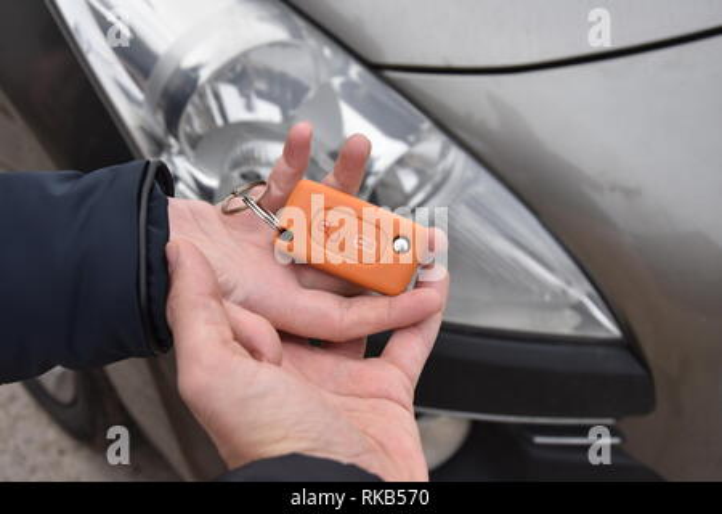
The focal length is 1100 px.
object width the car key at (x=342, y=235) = 3.7 centimeters
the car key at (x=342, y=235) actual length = 9.9 centimeters
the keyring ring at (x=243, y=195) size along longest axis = 2.5 centimeters
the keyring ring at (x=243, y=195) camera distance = 52.7 centimeters
